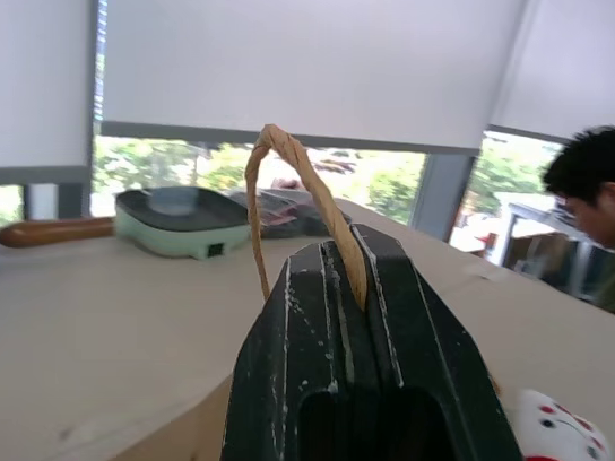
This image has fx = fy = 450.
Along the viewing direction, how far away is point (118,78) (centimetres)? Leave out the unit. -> 76.0
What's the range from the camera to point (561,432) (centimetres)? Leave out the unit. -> 31.3
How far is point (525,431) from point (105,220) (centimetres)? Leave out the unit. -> 51.7
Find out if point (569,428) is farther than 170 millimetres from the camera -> Yep.
